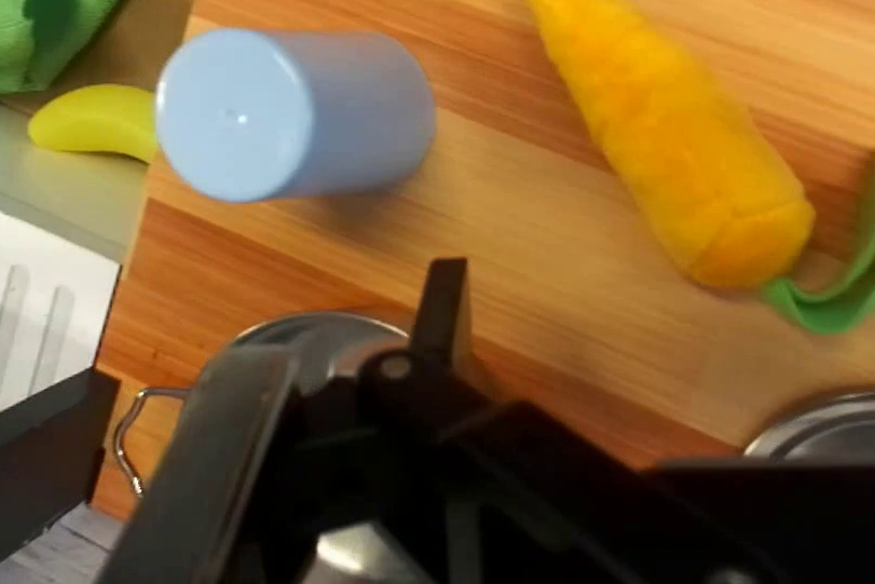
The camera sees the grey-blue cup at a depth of 17.5 cm.
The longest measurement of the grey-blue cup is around 7.8 cm.
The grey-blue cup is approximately 3.9 cm in width.
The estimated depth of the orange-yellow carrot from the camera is 19.3 cm.
